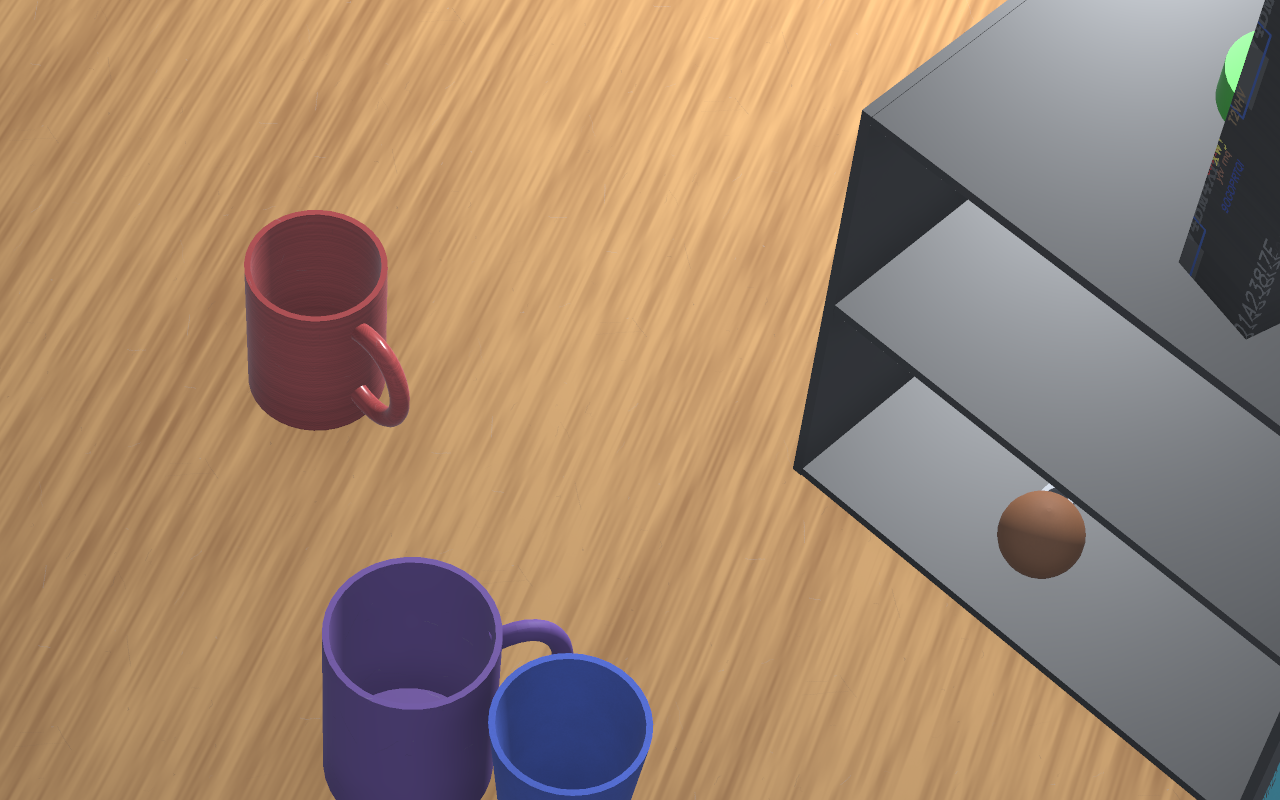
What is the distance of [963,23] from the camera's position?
1.816 meters

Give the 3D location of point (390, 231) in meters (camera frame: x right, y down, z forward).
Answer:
(-0.130, -0.088, 1.697)

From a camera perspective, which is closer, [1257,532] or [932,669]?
[1257,532]

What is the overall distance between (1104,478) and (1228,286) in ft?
0.494

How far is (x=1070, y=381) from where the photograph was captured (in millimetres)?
1497

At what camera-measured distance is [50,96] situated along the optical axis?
1735mm

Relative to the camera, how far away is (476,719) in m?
1.430

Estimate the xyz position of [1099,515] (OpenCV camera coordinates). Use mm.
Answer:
(205, 52, 1454)

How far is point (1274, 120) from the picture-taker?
1268 millimetres

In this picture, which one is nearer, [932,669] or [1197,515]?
[1197,515]

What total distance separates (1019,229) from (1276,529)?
0.197 m

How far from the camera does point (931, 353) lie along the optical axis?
1.500 metres

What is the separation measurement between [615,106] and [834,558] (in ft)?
1.012

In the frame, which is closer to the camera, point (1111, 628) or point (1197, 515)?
point (1197, 515)

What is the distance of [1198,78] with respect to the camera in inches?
56.51

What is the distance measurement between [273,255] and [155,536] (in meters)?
0.149

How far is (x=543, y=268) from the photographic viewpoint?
1.690 meters
